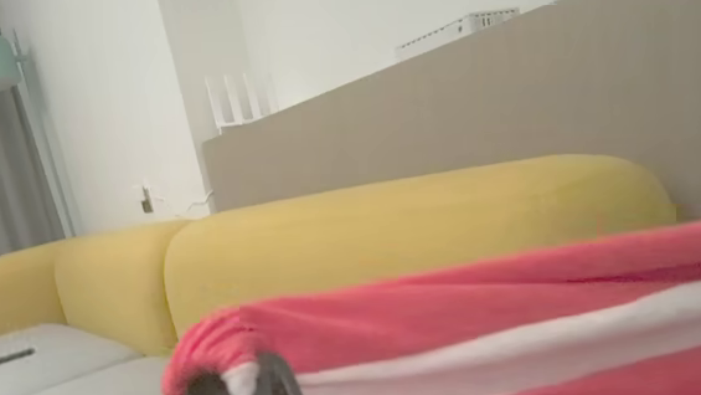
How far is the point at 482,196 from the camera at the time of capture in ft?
2.69

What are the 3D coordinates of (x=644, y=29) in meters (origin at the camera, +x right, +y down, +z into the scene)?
(0.378, -0.212, 0.917)

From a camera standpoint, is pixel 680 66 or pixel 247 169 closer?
pixel 680 66

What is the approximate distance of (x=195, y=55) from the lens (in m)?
1.96

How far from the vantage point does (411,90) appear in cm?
123.9

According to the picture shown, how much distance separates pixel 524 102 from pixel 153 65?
4.432 ft

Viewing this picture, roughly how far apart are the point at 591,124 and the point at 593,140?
0.078 feet

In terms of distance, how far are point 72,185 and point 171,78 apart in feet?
4.79

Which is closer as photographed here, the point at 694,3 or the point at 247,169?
the point at 694,3

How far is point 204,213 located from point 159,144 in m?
0.34

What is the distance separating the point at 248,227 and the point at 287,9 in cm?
91.2

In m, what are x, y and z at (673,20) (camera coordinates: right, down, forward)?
(0.400, -0.216, 0.890)

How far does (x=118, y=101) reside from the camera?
2319 millimetres

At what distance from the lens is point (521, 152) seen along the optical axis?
42.70 inches

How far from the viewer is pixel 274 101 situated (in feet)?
6.75

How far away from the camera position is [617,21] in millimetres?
940

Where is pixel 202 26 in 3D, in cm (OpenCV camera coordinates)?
(-46.9, -53.6, 199.4)

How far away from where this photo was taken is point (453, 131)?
117.8cm

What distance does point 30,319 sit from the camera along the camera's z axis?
2.46 m

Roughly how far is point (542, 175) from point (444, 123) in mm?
405
